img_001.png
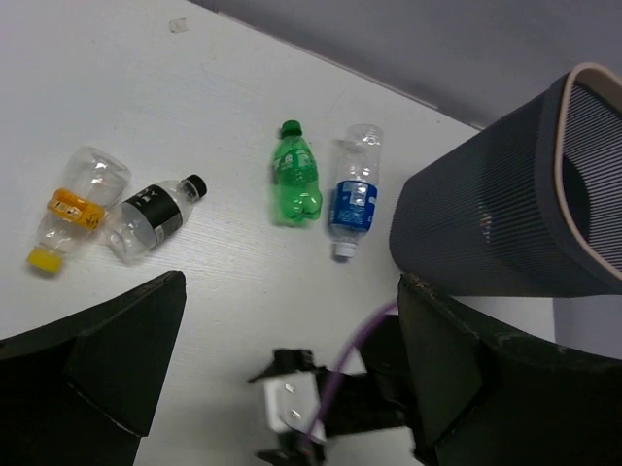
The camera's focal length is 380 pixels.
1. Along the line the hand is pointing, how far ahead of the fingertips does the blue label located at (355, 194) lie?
About 12.9 inches.
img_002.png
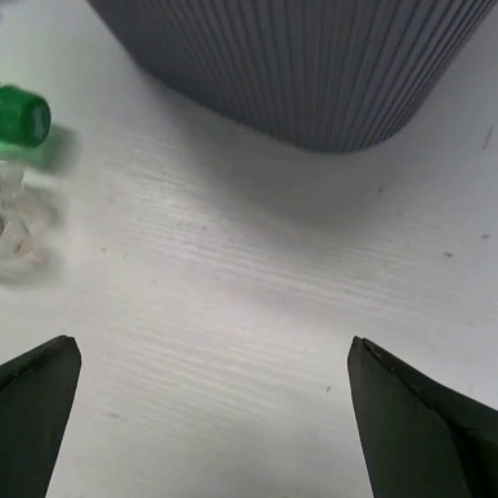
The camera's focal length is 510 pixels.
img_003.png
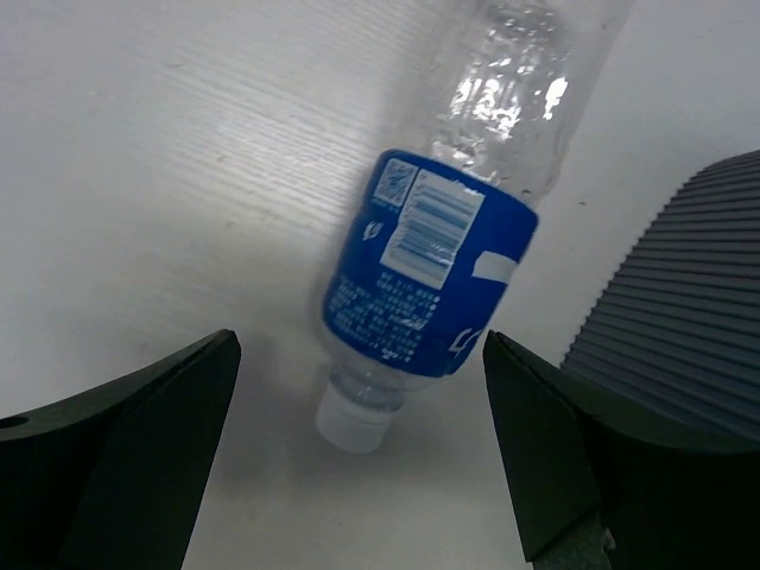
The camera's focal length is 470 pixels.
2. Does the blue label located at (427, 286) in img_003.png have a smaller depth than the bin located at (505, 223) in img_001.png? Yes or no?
Yes.
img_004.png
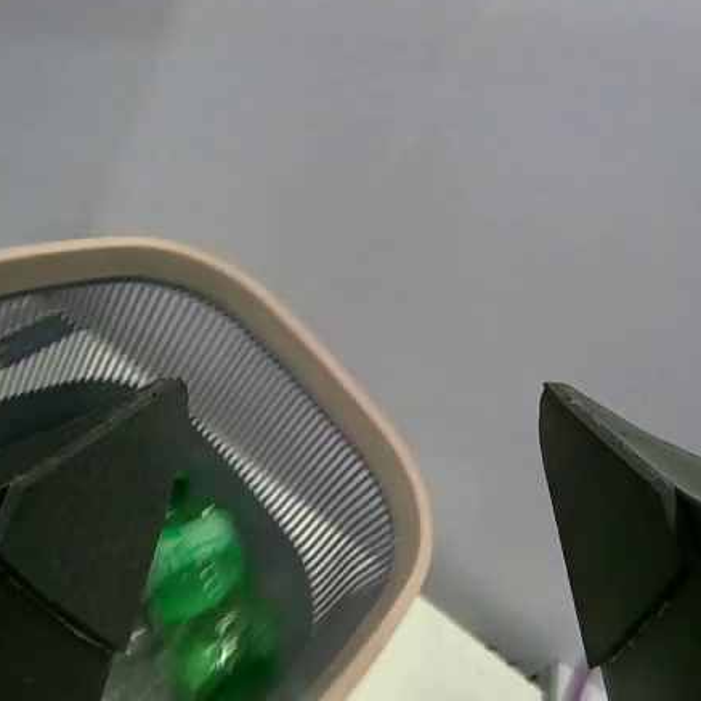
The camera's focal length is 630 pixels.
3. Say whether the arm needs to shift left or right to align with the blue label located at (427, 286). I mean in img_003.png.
Right.
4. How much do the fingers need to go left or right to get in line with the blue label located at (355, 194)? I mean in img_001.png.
Right: 3.1 inches.
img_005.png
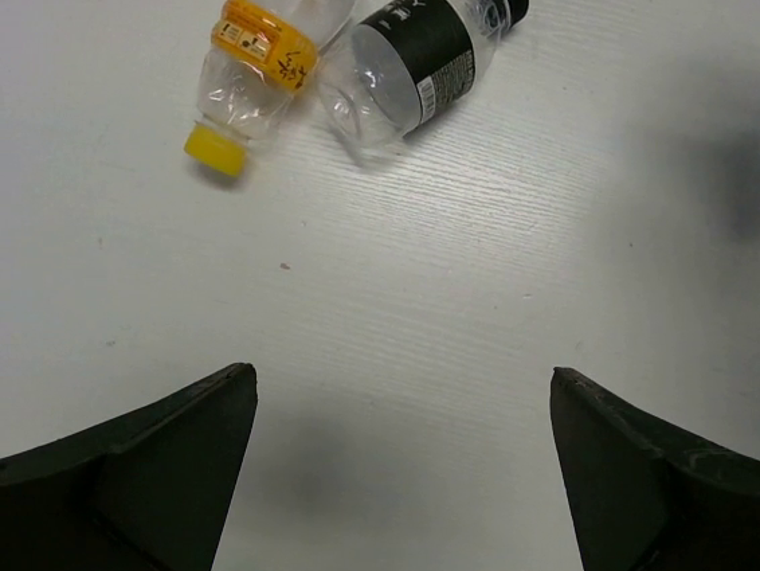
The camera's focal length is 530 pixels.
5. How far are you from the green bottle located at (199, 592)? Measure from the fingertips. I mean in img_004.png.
About 12.9 inches.
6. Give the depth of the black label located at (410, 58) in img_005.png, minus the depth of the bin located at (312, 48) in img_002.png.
4.5 inches.
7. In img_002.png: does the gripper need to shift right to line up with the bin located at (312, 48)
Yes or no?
Yes.
